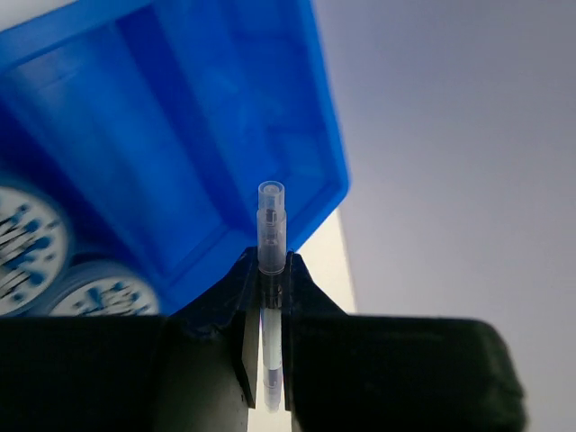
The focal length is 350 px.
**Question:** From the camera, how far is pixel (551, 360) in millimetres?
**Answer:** 384

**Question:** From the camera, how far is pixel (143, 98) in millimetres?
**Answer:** 238

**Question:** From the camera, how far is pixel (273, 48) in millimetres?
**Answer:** 254

